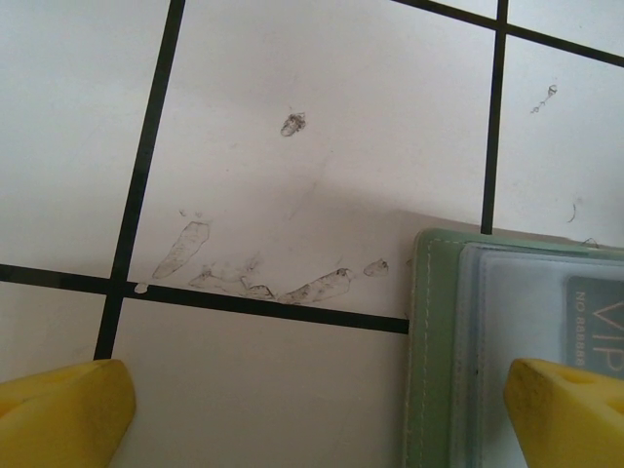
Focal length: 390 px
For alignment with the black credit card at x=595, y=301, the direction of travel is right.
Looking through the camera, the black credit card at x=595, y=301 is about 0.106 metres away.
